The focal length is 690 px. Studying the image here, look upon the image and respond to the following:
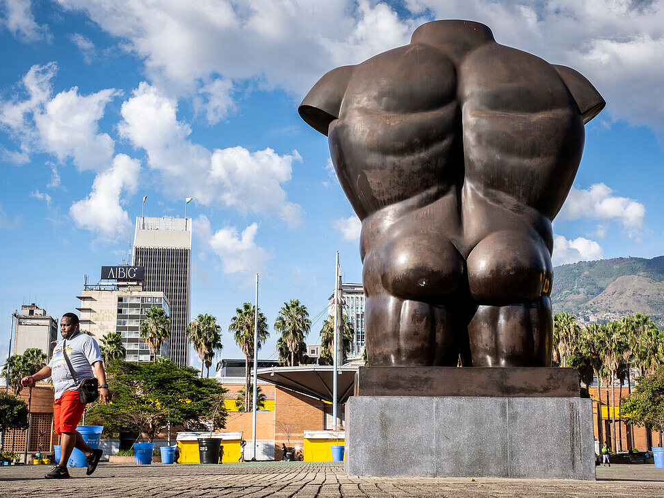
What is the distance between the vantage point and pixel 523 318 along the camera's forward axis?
6637 mm

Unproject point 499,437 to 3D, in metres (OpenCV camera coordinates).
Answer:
(1.48, 1.67, 6.15)

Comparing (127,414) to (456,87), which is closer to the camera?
(456,87)

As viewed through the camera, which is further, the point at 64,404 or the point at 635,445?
the point at 635,445

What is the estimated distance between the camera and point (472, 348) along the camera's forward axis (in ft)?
22.2

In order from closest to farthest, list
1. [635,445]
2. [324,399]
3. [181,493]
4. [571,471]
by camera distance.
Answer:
1. [181,493]
2. [571,471]
3. [324,399]
4. [635,445]

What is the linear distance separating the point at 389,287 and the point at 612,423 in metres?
56.1

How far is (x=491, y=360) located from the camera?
6638 millimetres

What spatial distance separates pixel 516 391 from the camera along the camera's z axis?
6350mm

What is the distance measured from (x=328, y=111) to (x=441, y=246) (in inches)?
76.9

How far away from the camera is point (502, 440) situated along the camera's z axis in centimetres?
614

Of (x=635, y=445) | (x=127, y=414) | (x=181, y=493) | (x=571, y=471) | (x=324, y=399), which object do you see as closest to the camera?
(x=181, y=493)

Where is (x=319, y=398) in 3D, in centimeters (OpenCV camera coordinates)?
(-89, 1028, 4774)

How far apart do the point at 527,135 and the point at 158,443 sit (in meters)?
39.9

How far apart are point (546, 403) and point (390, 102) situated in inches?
127

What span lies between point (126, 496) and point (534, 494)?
2.05 m

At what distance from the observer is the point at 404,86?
697 centimetres

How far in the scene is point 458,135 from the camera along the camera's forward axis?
22.9 ft

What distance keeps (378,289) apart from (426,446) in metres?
1.58

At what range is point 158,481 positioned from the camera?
4994 millimetres

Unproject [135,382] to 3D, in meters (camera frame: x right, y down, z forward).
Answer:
(-11.58, 7.89, 40.84)

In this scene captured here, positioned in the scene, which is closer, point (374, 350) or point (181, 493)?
point (181, 493)

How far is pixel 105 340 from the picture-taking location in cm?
5370
